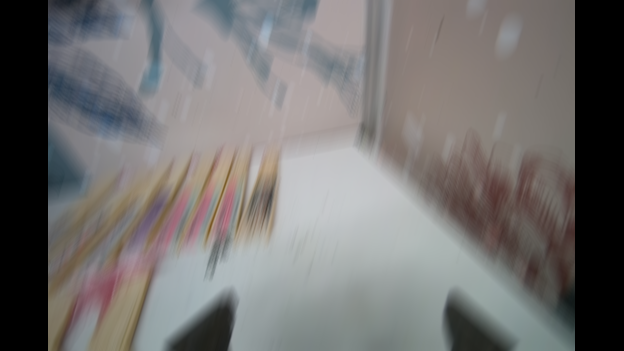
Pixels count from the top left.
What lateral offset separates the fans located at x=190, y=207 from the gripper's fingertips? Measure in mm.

Left: 212 mm

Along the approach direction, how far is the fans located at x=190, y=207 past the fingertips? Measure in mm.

195 mm

